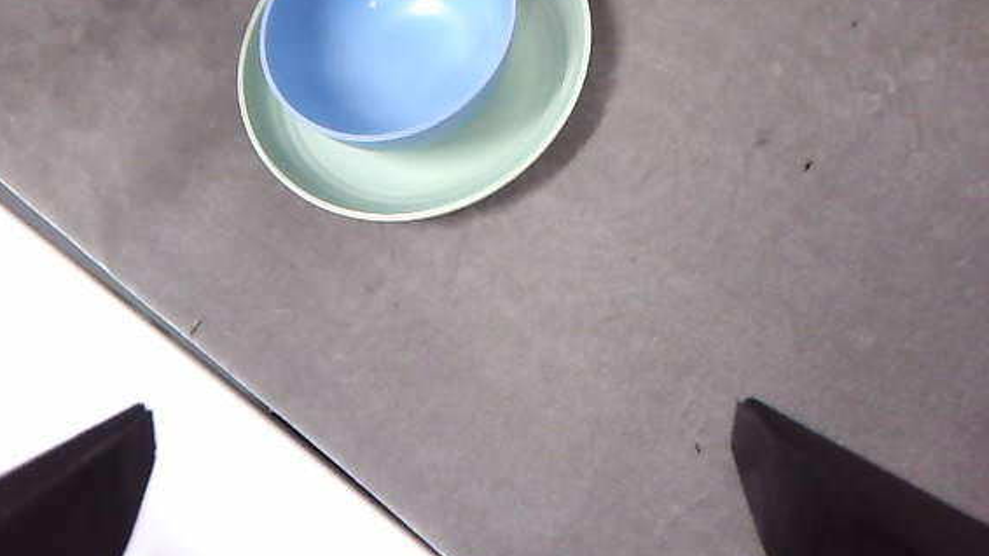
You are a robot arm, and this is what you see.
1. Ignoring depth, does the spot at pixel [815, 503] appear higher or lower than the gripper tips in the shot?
lower
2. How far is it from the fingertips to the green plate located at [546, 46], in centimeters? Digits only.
34.1
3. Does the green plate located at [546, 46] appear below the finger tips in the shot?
no
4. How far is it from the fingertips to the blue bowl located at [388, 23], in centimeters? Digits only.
36.2
